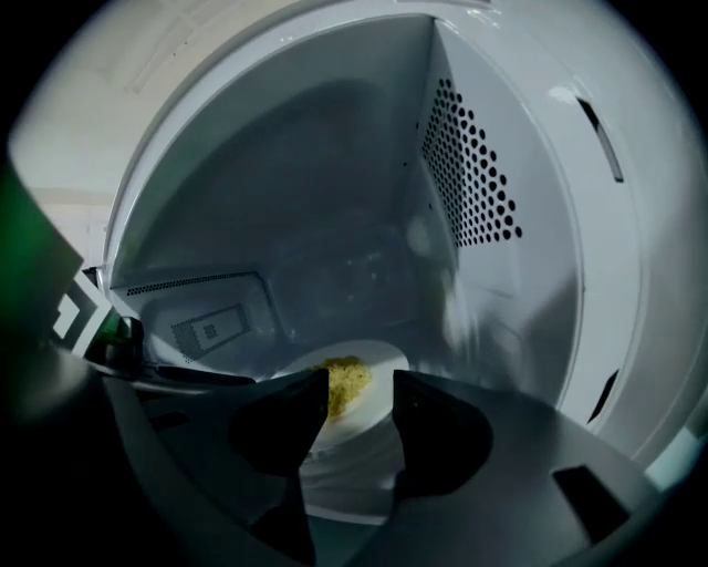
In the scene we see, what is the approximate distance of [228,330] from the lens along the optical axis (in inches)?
9.36

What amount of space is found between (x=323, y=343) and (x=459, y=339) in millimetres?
267

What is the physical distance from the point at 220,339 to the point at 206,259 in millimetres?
133

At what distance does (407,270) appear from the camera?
0.899 feet

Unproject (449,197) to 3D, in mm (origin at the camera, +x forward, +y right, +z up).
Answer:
(64, 42, 40)

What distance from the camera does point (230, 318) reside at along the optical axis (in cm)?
24.9

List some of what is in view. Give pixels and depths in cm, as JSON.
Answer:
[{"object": "plate", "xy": [381, 360], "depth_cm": 15.5}]

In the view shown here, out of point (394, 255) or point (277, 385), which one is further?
point (394, 255)

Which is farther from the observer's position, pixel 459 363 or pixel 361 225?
pixel 361 225

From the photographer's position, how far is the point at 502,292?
0.149ft

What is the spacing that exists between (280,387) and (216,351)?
23.9cm

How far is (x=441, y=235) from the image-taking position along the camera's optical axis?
87mm

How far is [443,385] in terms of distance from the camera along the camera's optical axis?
0.210 ft

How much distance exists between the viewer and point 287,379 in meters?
0.07

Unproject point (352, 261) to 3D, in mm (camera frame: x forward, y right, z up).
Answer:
(296, -8, 44)

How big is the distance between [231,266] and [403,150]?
10.97 inches

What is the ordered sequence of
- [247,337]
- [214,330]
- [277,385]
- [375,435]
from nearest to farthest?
[277,385], [375,435], [214,330], [247,337]

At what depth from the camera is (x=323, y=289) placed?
0.32 meters
